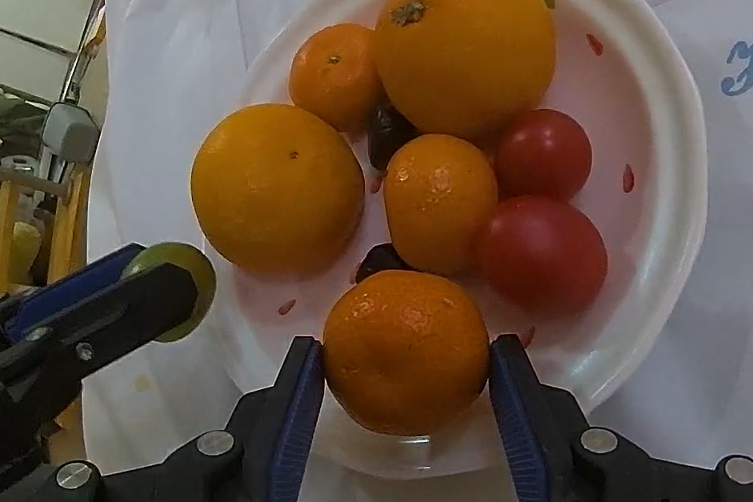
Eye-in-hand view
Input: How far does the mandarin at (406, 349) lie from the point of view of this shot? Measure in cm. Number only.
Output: 10.7
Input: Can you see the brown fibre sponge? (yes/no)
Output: No.
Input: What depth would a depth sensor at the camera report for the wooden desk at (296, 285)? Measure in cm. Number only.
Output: Wooden desk not found.
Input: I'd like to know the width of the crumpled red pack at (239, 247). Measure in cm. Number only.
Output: Not found.
